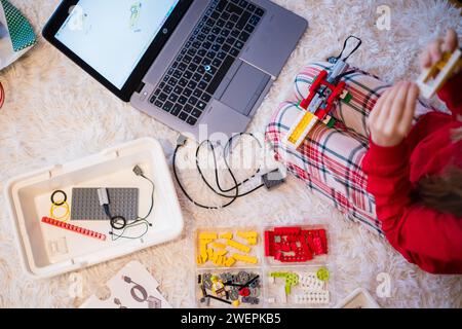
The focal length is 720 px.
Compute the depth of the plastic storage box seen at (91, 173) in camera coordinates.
4.5 feet
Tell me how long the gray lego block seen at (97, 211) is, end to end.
0.4 feet
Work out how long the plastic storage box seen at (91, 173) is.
1.0 feet
